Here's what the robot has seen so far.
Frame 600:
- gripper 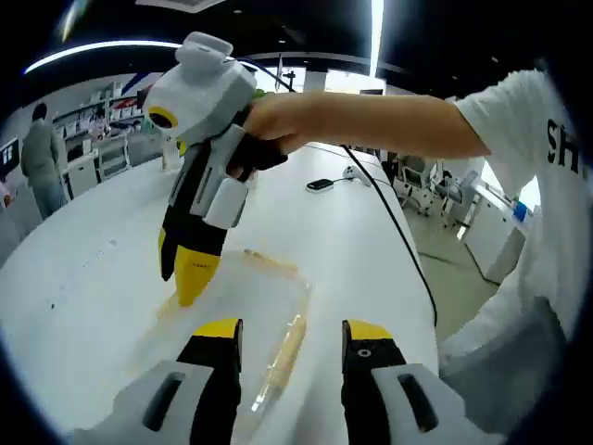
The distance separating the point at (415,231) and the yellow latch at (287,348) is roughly 90.9 inches.
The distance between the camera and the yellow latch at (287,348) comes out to 7.7 inches.
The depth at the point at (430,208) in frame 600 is 99.6 inches.
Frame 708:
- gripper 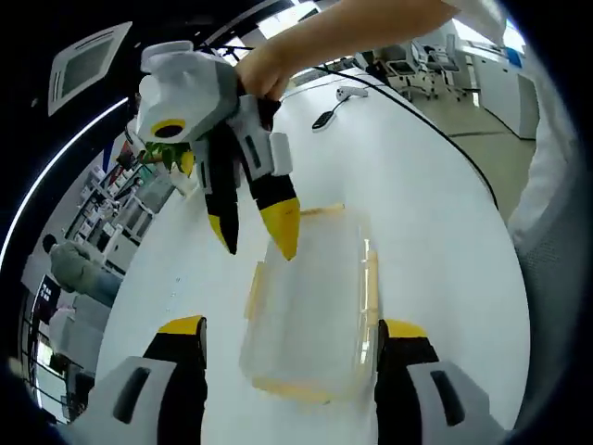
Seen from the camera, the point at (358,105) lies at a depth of 20.7 inches.
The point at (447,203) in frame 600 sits 87.8 inches from the camera.
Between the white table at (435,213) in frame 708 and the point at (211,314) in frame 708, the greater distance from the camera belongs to the point at (211,314) in frame 708.
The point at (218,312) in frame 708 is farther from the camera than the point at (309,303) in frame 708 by 2.2 inches.
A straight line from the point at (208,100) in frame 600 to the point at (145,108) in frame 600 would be 2.1 inches long.
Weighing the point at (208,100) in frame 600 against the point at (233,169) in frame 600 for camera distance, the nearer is the point at (208,100) in frame 600.
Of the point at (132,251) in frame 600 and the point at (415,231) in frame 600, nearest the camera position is the point at (132,251) in frame 600.
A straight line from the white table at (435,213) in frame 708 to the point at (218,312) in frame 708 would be 14.0 inches long.
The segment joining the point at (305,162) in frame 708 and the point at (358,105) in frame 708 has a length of 13.1 inches.
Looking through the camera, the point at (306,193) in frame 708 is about 14.2 inches away.
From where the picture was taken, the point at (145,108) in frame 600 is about 3.6 inches away.
